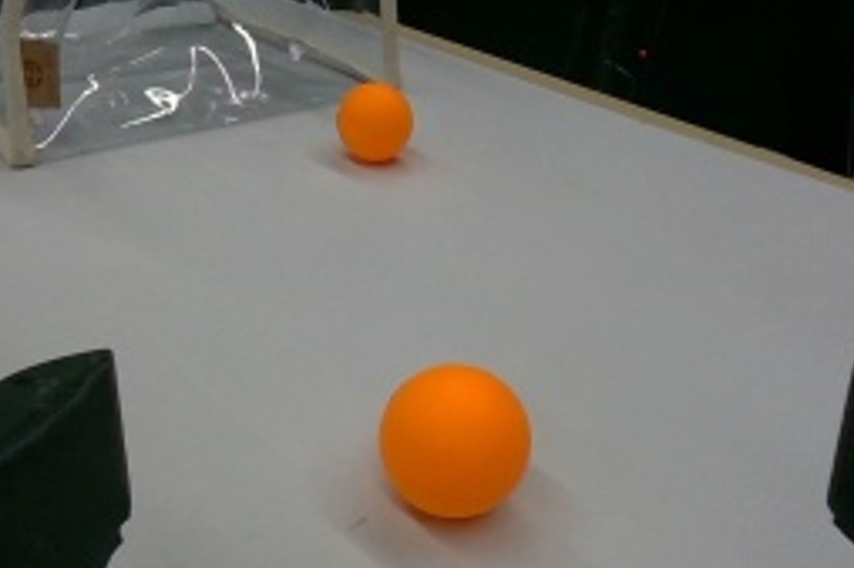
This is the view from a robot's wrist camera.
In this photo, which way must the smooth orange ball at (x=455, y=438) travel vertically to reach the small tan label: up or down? Up.
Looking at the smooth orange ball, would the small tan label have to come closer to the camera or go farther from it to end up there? Closer.
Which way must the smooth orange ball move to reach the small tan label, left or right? Left.
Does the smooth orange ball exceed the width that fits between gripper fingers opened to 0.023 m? Yes.
